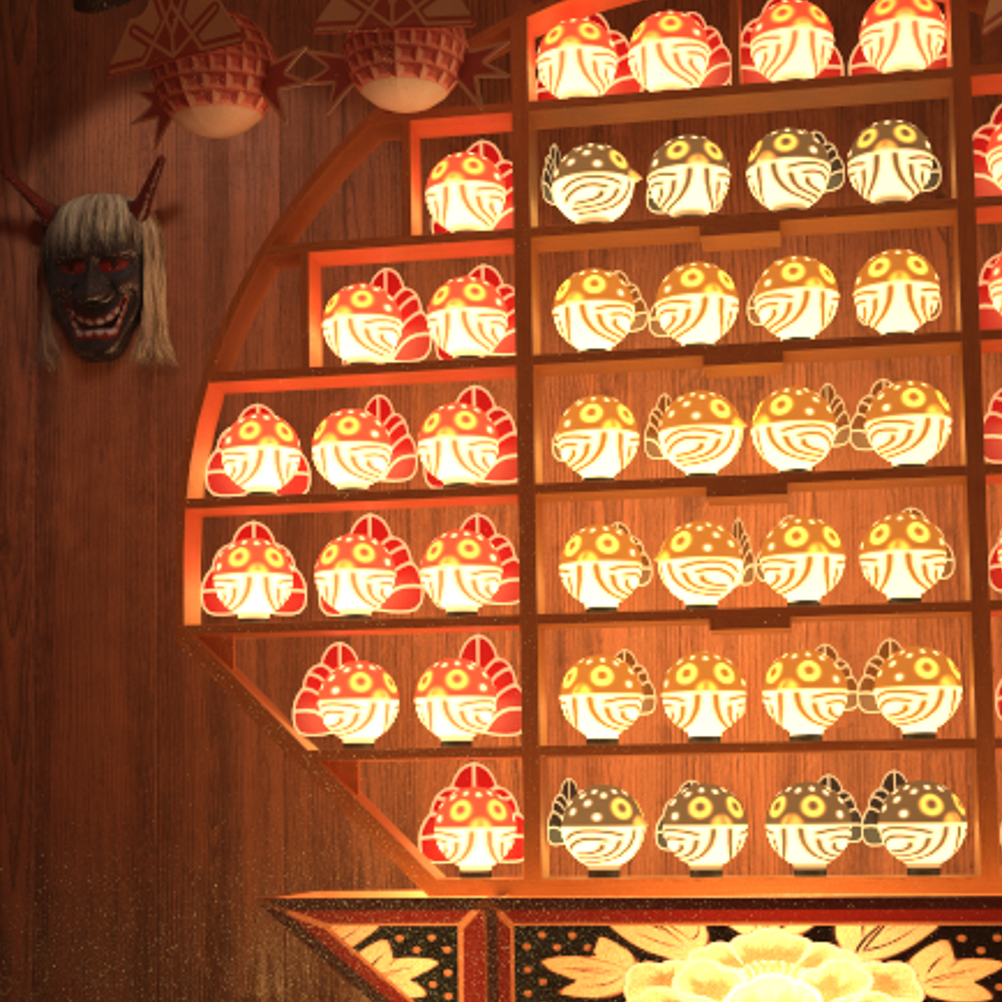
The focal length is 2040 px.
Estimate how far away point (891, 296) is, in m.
3.316
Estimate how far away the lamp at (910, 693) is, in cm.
332.6
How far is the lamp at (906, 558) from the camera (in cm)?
334.8
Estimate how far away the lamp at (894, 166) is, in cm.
340.5
